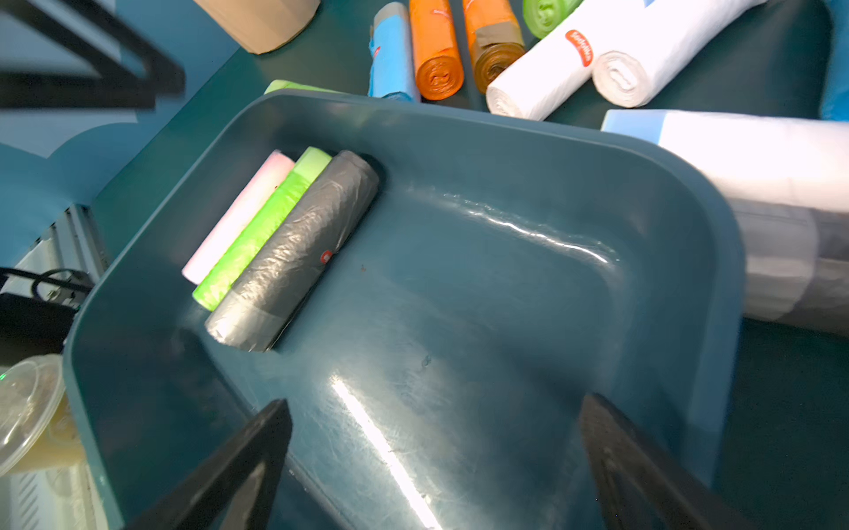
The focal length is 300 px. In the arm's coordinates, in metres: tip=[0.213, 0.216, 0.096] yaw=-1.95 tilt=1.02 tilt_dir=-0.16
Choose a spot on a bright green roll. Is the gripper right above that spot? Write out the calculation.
Bright green roll: at (314, 160)
Spot straight below the gripper: (485, 429)
Error right in the picture ~ -0.126 m
Error up in the picture ~ 0.191 m
Picture right, in the arm's axes = (cos(yaw), sin(yaw)) = (cos(-1.95), sin(-1.95)) = (-0.370, -0.929)
Picture up, in the arm's axes = (-sin(yaw), cos(yaw)) = (0.929, -0.370)
Move = error right * picture right + error up * picture up = -0.126 * (-0.370, -0.929) + 0.191 * (0.929, -0.370) = (0.224, 0.046) m
Target = tip + move = (0.213, 0.216) + (0.224, 0.046) = (0.437, 0.262) m
Distance to move = sqrt(0.224**2 + 0.046**2) = 0.229 m
Lined up (within 0.02 m)? 0.229 >= 0.02, so no
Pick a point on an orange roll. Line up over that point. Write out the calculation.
Orange roll: at (493, 32)
Spot straight below the gripper: (485, 429)
Error right in the picture ~ 0.039 m
Error up in the picture ~ 0.267 m
Picture right, in the arm's axes = (cos(yaw), sin(yaw)) = (cos(-1.95), sin(-1.95)) = (-0.370, -0.929)
Picture up, in the arm's axes = (-sin(yaw), cos(yaw)) = (0.929, -0.370)
Move = error right * picture right + error up * picture up = 0.039 * (-0.370, -0.929) + 0.267 * (0.929, -0.370) = (0.234, -0.135) m
Target = tip + move = (0.213, 0.216) + (0.234, -0.135) = (0.447, 0.081) m
Distance to move = sqrt(0.234**2 + (-0.135)**2) = 0.270 m
Lined up to begin with (within 0.02 m)? 0.270 >= 0.02, so no
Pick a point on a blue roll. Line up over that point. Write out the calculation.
Blue roll: at (393, 74)
Spot straight below the gripper: (485, 429)
Error right in the picture ~ -0.055 m
Error up in the picture ~ 0.274 m
Picture right, in the arm's axes = (cos(yaw), sin(yaw)) = (cos(-1.95), sin(-1.95)) = (-0.370, -0.929)
Picture up, in the arm's axes = (-sin(yaw), cos(yaw)) = (0.929, -0.370)
Move = error right * picture right + error up * picture up = -0.055 * (-0.370, -0.929) + 0.274 * (0.929, -0.370) = (0.275, -0.050) m
Target = tip + move = (0.213, 0.216) + (0.275, -0.050) = (0.488, 0.166) m
Distance to move = sqrt(0.275**2 + (-0.050)**2) = 0.280 m
Lined up to begin with (within 0.02 m)? 0.280 >= 0.02, so no
